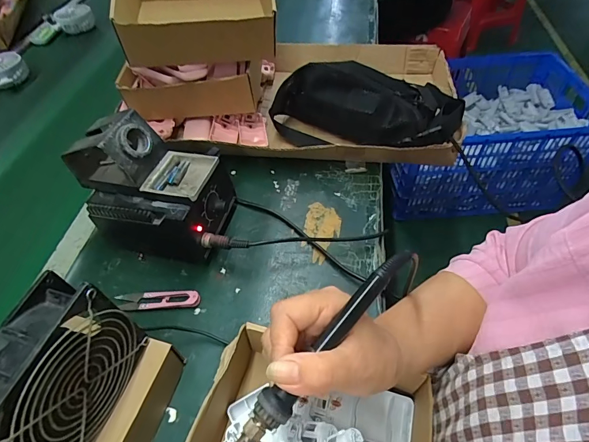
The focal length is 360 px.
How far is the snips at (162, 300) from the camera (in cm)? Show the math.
Edge pixels: (116, 299), (200, 295)
True span ≈ 10.1 cm
Span in pixels = √((200 - 116)² + (299 - 295)²) = 84 px
Depth = focal length × true span / span in pixels = 360 × 10.1 / 84 = 43.3 cm
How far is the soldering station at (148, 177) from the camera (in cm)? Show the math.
Edge pixels: (69, 147), (225, 231)
True span ≈ 21.9 cm
Span in pixels = √((225 - 69)² + (231 - 147)²) = 177 px
Depth = focal length × true span / span in pixels = 360 × 21.9 / 177 = 44.5 cm
